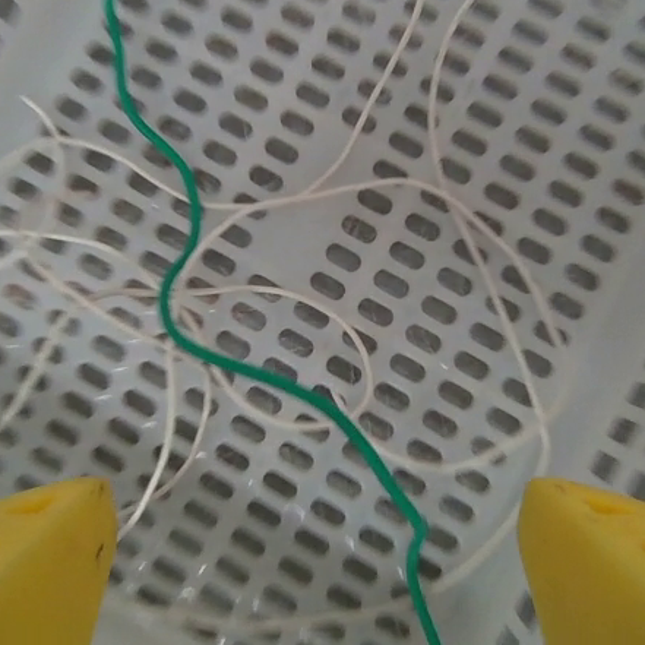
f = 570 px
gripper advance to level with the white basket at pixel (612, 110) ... 10 cm
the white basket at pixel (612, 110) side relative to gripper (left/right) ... Right
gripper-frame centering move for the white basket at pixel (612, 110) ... 9 cm to the right / 5 cm up
